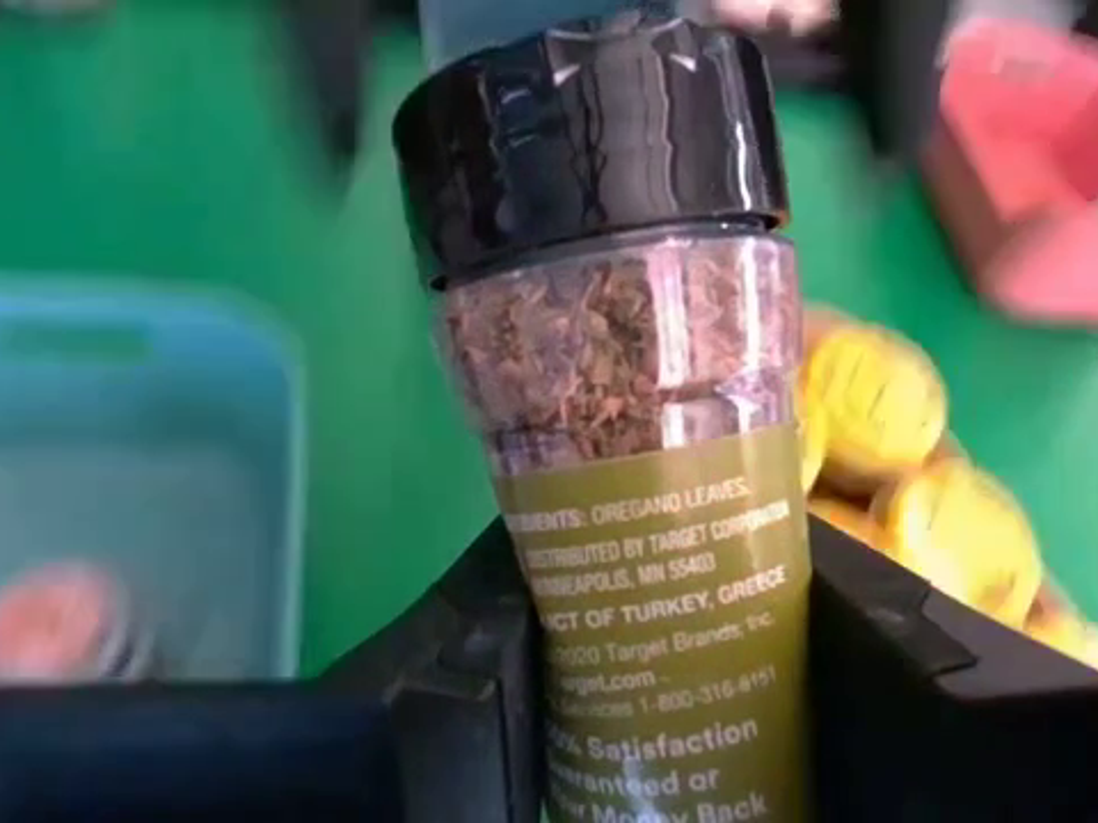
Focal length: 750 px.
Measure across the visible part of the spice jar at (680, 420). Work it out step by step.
Real span ~ 3.3 cm
Opposite edges: (488, 452), (797, 402)
Span in the image = sqrt((797 - 488)**2 + (452 - 402)**2) = 313 px
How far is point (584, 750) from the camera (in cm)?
7.4
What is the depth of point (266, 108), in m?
0.411
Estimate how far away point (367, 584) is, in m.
0.277
